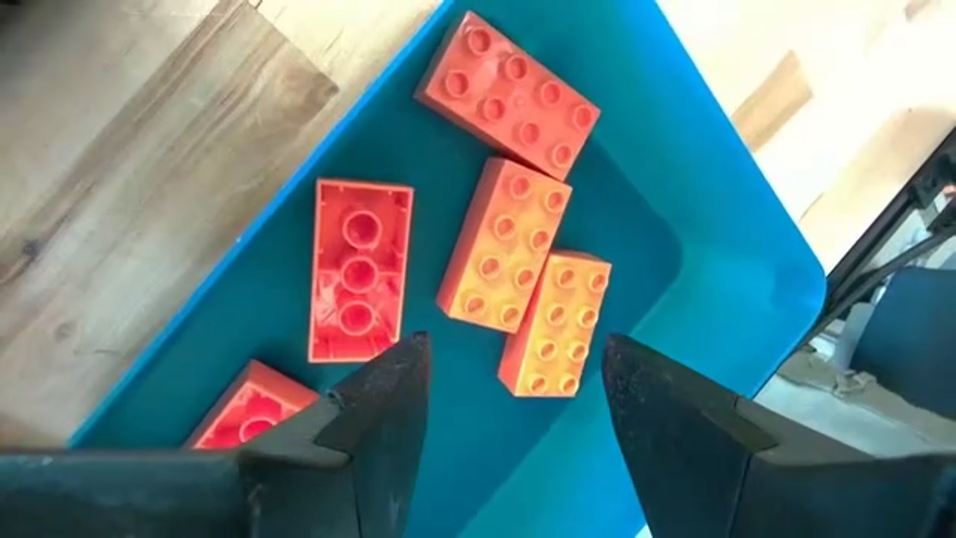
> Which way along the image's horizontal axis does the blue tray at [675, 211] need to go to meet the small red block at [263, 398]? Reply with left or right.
left
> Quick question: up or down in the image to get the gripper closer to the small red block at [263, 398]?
down
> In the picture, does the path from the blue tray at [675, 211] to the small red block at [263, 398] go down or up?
down
